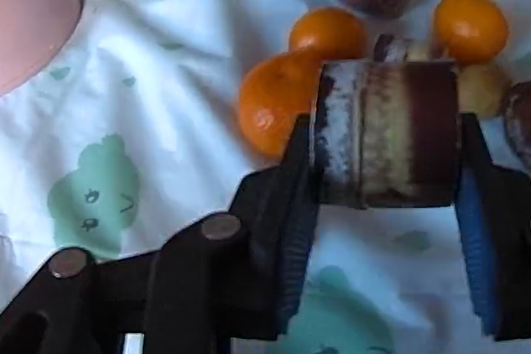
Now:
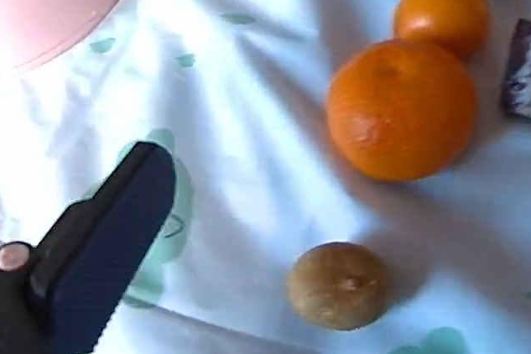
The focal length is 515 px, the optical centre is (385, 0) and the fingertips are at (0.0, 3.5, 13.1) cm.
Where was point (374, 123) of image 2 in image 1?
[270, 114]
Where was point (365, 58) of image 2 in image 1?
[264, 67]
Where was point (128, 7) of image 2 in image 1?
[79, 43]
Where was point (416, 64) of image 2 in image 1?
[300, 69]
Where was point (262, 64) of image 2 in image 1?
[190, 80]
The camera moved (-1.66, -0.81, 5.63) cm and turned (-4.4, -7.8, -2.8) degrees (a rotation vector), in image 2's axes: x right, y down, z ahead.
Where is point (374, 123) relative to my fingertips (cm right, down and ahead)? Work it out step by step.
Match in image 1: (270, 114)
Lens distortion: small
With the camera's turn undone = (270, 114) rotated by (4.4, 7.8, 2.8) degrees = (339, 67)
Disparity in y = 67 - 123 = -56 px
Pixels from centre = 67 - 0 = 67 px
Depth = (focal length × move down - pixels from centre × move ahead) / disparity = (515 × (-0.81) - 67 × 5.63) / (-56) = (-417.15 - 377.21) / (-56) = -794.36 / (-56) = 14.2 cm
Right of the camera = (x - centre x) × depth / focal length = (374 - 385) × 14.2 / 515 = -0.3 cm
Down from the camera = (y - centre y) × depth / focal length = (123 - 0) × 14.2 / 515 = 3.4 cm
From the fingertips = (right, down, depth) - fingertips = (-0.3, 3.4, 14.2) - (0.0, 3.5, 13.1) = (-0.3, -0.1, 1.1) cm
Between the fingers? maybe
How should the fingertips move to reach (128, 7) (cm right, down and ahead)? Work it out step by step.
Match in image 1: (79, 43)
Lens distortion: too large to triangulate
Estimated depth ≈ 23.9 cm
Right of the camera ≈ -13.1 cm
Down from the camera ≈ 0.4 cm
From the fingertips = (right, down, depth) - fingertips = (-13.1, 0.4, 23.9) - (0.0, 3.5, 13.1) = (-13.1, -3.1, 10.8) cm
Between the fingers? no
